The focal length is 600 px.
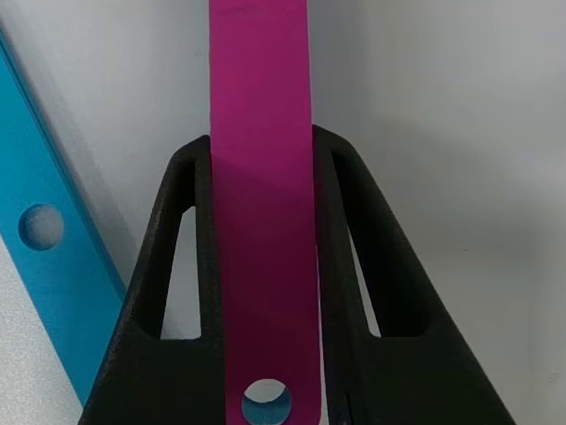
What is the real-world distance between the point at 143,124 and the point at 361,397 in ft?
0.266

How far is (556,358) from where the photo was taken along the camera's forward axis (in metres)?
0.138

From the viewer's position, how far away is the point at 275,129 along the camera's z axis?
0.120m

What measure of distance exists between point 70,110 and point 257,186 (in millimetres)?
49

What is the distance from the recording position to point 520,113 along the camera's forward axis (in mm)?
141

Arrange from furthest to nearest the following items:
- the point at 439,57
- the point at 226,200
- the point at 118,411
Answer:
the point at 439,57
the point at 226,200
the point at 118,411

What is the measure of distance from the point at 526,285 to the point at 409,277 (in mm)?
53

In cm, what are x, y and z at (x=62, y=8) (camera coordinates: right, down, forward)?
(-5.2, -4.8, 13.4)

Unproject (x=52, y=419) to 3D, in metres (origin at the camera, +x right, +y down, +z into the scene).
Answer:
(-0.051, 0.046, 0.130)

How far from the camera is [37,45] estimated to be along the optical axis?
0.437ft

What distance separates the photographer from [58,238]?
0.130 metres

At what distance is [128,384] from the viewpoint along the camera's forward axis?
0.079 metres

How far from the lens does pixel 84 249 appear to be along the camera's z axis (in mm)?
126

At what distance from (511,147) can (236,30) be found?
67 mm

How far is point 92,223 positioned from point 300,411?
5.9 cm

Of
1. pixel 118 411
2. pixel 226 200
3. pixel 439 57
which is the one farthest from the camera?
pixel 439 57

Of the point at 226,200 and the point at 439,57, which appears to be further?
the point at 439,57

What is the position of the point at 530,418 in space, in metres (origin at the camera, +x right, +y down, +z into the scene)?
(0.052, 0.044, 0.137)

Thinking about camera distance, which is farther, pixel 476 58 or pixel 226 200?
pixel 476 58

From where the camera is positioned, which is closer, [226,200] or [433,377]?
[433,377]

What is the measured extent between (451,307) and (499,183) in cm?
2.9

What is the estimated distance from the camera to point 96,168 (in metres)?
0.133

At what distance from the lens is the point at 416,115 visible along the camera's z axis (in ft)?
0.455
